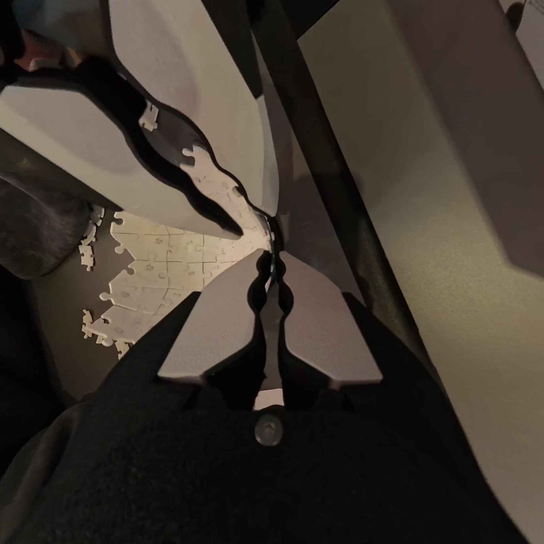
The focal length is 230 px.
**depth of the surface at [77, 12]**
Estimated at 0.064 meters.

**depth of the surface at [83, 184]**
Estimated at 0.083 meters.

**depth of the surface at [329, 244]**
Estimated at 0.162 meters.

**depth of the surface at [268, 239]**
Estimated at 0.127 meters.

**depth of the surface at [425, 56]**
Estimated at 0.125 meters.

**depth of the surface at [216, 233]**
Estimated at 0.113 meters.

